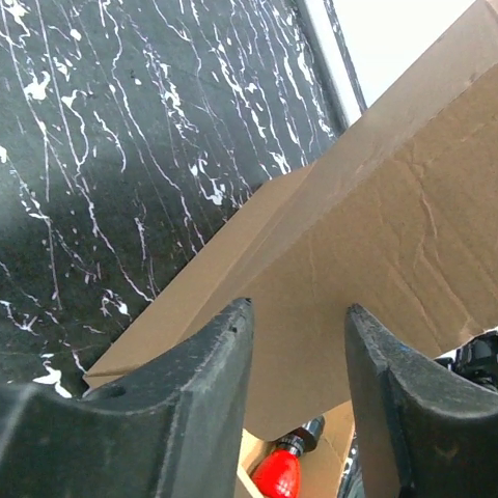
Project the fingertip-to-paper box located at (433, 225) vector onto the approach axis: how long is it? 13 mm
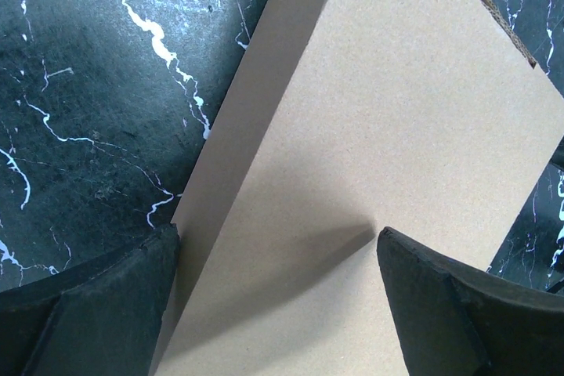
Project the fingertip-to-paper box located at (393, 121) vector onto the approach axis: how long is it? 26 mm
